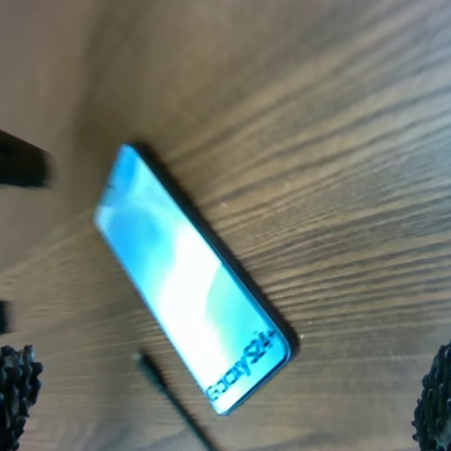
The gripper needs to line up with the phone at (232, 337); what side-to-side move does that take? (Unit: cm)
left: 0.1 centimeters

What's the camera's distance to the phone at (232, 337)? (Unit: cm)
about 21.6 centimeters

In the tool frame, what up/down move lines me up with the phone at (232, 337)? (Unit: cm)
down: 7.4 centimeters

